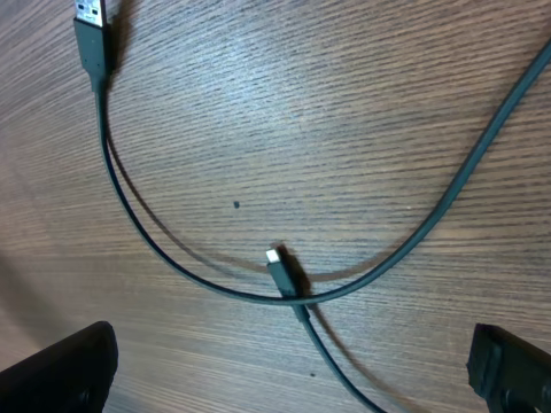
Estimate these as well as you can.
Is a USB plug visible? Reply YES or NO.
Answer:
YES
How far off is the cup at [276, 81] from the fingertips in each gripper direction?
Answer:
I can't spot any cup.
